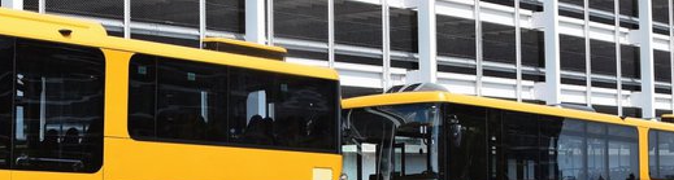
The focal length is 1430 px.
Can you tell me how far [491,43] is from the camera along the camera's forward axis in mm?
37728

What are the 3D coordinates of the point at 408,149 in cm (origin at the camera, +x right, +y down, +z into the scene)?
(102, 85, 2047)

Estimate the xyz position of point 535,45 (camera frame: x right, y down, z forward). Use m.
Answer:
(5.41, -1.20, 39.22)

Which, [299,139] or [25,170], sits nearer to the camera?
[25,170]

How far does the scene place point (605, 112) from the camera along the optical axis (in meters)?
41.5

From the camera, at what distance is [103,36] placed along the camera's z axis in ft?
48.9

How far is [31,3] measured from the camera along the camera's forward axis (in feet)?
88.0

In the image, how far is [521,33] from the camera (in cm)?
3877

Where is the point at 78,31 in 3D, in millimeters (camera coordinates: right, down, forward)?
(-2679, -606, 14727)

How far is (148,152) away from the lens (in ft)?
49.8

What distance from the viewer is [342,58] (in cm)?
3330

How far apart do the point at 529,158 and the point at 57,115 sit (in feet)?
33.5

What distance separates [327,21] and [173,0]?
4.62 m

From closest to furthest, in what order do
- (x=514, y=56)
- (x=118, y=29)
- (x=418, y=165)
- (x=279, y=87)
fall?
(x=279, y=87) → (x=418, y=165) → (x=118, y=29) → (x=514, y=56)

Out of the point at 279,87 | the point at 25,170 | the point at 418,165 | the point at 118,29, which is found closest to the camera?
the point at 25,170

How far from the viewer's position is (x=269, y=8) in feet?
102

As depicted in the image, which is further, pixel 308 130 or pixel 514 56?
pixel 514 56

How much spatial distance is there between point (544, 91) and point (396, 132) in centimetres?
1915

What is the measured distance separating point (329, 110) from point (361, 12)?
16.5 metres

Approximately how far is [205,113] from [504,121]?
750cm

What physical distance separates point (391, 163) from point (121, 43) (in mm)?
6521

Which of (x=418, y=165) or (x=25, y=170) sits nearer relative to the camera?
(x=25, y=170)

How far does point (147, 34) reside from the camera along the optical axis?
94.8 ft
